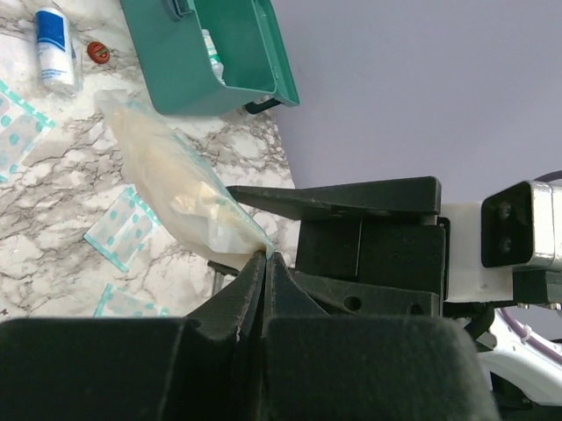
Question: Range to pixel <330, 22>? A rough figure will do.
Answer: Around 71cm

Question: Could you check which is nearer to the camera, pixel <341, 40> or pixel <2, 219>?
Answer: Pixel <2, 219>

Question: Guess how far pixel <431, 234> is from the lens. A rough figure will do.
Answer: Around 19cm

Question: farther from camera: pixel <111, 222> or pixel <22, 137>?
Answer: Pixel <111, 222>

Question: How far off is pixel <161, 178> from whoever took this picture? A rough figure will do.
Answer: Around 14cm

Question: How far does pixel <431, 234> sit from pixel <111, 222>? A rough figure will do.
Answer: Around 36cm

